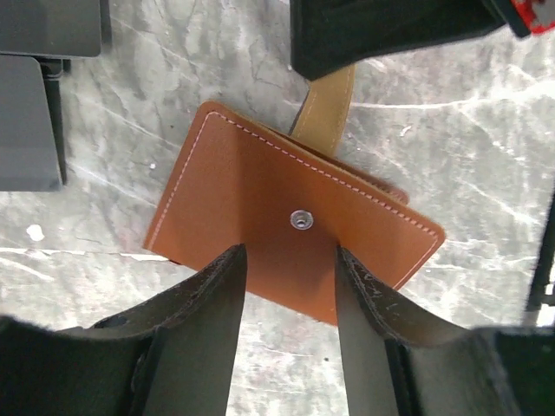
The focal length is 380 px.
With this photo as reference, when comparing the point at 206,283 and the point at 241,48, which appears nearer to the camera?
the point at 206,283

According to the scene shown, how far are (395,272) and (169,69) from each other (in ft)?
0.43

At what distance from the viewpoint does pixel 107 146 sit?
0.17m

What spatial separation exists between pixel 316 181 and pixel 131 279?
4.08 inches

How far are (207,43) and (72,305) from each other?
0.448ft

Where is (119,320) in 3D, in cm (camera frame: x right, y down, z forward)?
(-3.2, 2.3, 7.8)

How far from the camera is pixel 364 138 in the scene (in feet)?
0.58

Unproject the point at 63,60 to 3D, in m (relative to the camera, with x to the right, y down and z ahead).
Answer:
(-0.088, -0.061, 0.161)

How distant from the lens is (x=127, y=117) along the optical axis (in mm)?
167

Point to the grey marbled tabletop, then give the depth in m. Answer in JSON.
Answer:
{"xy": [477, 157], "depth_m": 0.182}

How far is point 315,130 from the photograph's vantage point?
17.0 centimetres

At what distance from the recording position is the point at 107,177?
172 mm

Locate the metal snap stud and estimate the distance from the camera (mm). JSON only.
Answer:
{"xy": [303, 218], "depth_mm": 149}

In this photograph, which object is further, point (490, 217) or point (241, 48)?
point (490, 217)

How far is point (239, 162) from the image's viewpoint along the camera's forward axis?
14.0cm

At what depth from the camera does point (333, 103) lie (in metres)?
0.17

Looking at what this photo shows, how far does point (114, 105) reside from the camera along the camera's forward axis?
16.6cm

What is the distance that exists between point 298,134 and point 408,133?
2.12 inches
